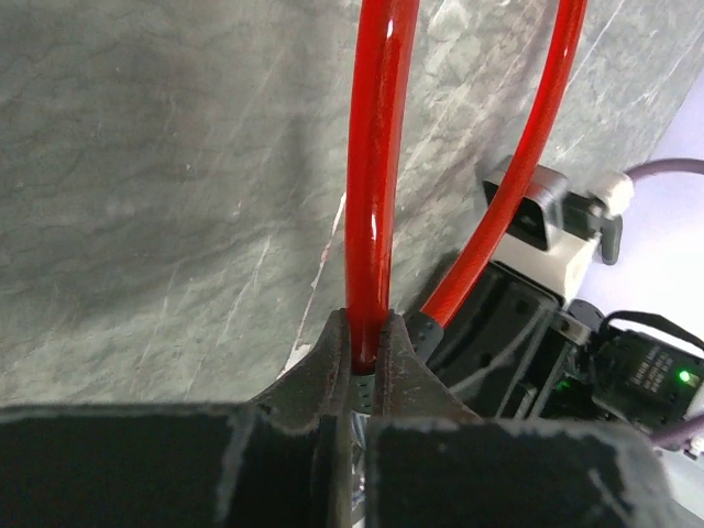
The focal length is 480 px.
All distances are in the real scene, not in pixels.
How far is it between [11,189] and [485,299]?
206 millimetres

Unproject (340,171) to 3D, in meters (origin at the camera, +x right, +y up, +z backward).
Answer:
(-0.004, 0.035, -0.180)

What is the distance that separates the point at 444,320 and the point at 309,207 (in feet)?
0.229

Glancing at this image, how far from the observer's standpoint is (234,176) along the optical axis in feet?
0.483

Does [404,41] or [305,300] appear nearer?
[404,41]

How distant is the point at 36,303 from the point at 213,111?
0.216 ft

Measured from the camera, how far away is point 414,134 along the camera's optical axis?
200mm

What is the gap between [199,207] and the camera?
14.4cm

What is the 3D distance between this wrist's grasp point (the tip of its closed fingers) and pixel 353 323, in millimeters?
25

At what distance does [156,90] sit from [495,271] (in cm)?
19.0

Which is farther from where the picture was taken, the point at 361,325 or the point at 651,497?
the point at 361,325

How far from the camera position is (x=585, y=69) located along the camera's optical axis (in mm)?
297

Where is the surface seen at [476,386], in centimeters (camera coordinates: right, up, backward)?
(6.7, -6.6, -24.9)

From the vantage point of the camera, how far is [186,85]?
12.2 centimetres

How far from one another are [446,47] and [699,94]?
63.2 centimetres

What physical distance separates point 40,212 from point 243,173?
0.177 ft

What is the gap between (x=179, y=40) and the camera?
11.5cm

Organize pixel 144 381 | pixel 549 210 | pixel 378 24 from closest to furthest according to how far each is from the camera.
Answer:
pixel 378 24
pixel 144 381
pixel 549 210

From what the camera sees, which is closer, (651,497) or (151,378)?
(651,497)

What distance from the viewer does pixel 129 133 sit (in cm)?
11.9

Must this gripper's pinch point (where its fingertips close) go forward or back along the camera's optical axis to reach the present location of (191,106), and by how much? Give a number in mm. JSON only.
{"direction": "back", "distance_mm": 23}

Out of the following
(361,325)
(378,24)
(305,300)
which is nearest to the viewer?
(378,24)

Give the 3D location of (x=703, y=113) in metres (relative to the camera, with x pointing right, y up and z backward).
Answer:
(0.484, 0.207, -0.610)

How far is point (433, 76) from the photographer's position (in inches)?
7.44

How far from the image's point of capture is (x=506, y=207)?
0.205 metres

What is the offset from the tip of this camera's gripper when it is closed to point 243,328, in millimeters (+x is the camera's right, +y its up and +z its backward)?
(-48, -6, -38)

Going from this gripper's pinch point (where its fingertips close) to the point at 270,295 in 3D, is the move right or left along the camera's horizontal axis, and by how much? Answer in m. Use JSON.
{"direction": "left", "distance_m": 0.038}
